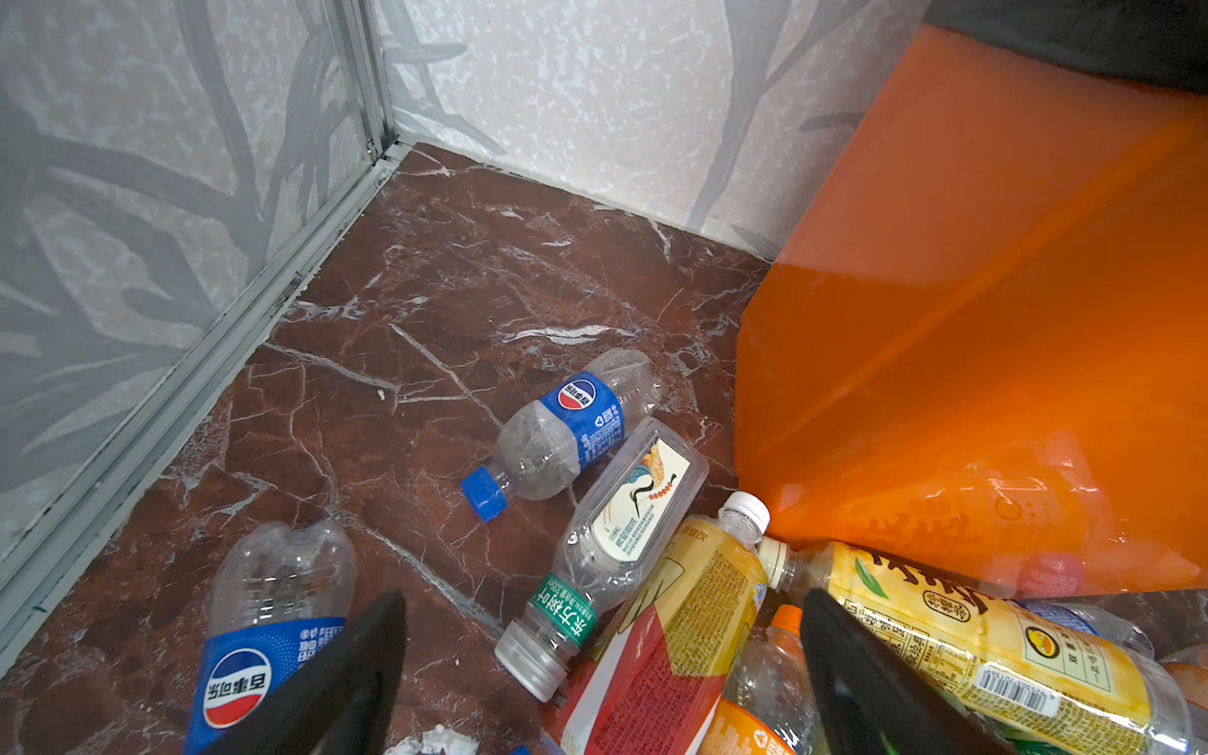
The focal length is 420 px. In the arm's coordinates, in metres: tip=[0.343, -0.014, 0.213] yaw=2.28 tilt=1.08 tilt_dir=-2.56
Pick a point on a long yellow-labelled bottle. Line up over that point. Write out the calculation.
Long yellow-labelled bottle: at (981, 653)
Spot straight below the gripper: (529, 659)
Gap right in the picture ≈ 0.252 m
Gap up in the picture ≈ 0.000 m
Picture right, in the arm's axes = (cos(yaw), sin(yaw)) = (cos(2.28), sin(2.28)) = (-0.651, 0.759)
Picture up, in the arm's axes = (-sin(yaw), cos(yaw)) = (-0.759, -0.651)
Move = gap right * picture right + gap up * picture up = 0.252 * (-0.651, 0.759) + 0.000 * (-0.759, -0.651) = (-0.164, 0.191) m
Target = tip + move = (0.343, -0.014) + (-0.164, 0.191) = (0.179, 0.177) m
Distance to move = sqrt((-0.164)^2 + 0.191^2) = 0.252 m
Lined up already (within 0.02 m)? 0.252 >= 0.02, so no
